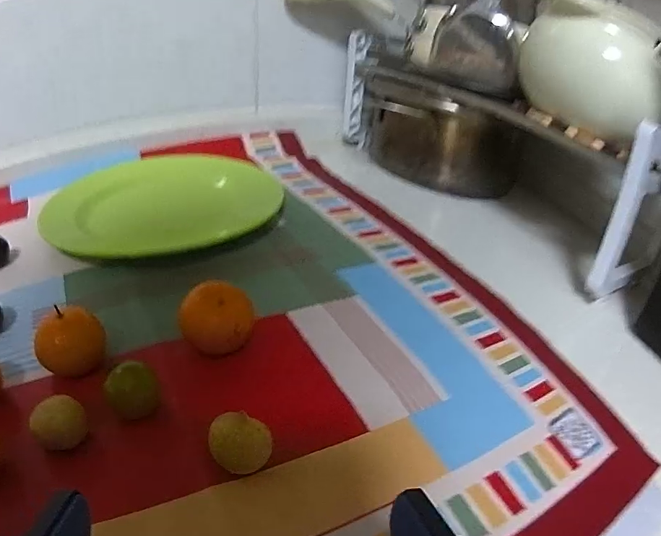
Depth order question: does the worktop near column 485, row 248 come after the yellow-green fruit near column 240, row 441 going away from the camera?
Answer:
Yes.
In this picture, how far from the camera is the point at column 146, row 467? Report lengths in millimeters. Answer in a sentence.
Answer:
The point at column 146, row 467 lies at roughly 169 millimeters from the camera.
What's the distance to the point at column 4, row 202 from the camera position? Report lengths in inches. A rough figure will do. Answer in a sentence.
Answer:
Looking through the camera, the point at column 4, row 202 is about 15 inches away.
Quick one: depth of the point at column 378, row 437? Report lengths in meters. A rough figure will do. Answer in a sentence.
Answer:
The depth of the point at column 378, row 437 is 0.20 meters.
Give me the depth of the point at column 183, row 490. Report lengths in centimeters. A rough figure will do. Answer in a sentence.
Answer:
From the viewpoint of this photo, the point at column 183, row 490 is 16 centimeters away.
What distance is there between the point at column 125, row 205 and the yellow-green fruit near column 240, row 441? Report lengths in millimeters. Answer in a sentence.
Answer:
As the crow flies, the point at column 125, row 205 to the yellow-green fruit near column 240, row 441 is 300 millimeters.
